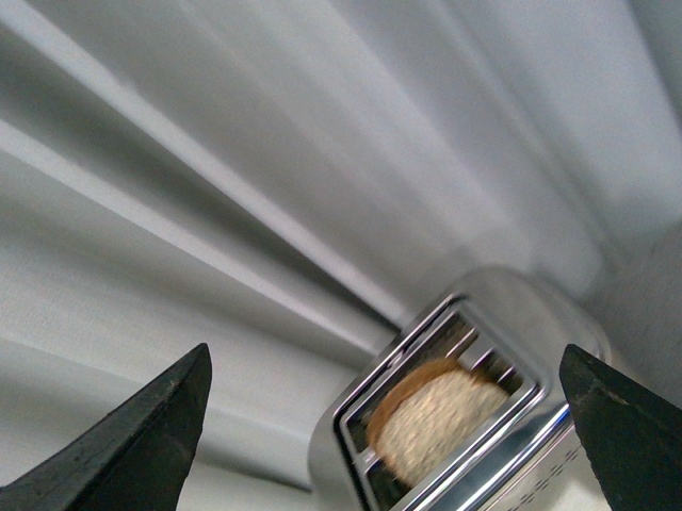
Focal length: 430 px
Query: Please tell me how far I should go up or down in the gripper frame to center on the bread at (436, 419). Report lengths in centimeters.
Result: It's 18.1 centimeters down in the gripper's frame.
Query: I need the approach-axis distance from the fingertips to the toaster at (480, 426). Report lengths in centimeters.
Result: About 11.6 centimeters.
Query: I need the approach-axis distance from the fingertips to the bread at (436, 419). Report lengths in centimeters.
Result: About 12.9 centimeters.
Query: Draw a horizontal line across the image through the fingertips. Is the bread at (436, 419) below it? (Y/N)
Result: Y.
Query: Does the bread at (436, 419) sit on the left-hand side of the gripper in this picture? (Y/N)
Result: N
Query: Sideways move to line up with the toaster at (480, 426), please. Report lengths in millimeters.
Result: That's 86 millimeters right.
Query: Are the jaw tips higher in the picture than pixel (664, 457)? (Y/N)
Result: Y.
